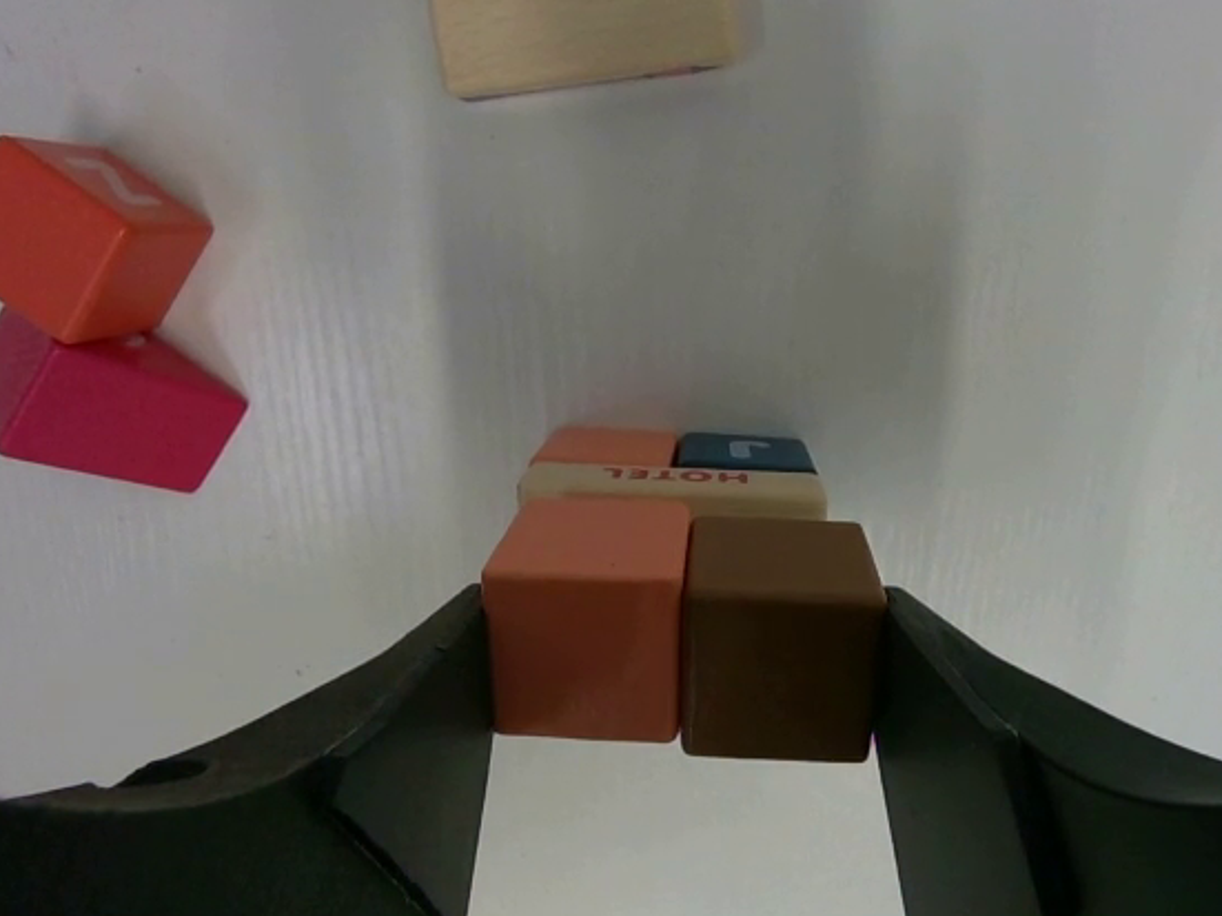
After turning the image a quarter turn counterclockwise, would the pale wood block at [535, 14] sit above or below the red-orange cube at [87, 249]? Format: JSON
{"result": "above"}
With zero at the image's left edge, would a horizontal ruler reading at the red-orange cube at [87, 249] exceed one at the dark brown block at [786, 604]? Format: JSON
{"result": "no"}
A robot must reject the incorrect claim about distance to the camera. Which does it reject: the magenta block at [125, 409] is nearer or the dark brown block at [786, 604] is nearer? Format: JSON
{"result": "the magenta block is nearer"}
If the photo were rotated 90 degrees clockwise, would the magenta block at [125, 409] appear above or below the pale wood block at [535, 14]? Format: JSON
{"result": "above"}
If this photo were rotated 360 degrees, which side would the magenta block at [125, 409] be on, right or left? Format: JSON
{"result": "left"}
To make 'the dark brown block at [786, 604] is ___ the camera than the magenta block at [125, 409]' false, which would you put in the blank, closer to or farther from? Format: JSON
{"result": "farther from"}
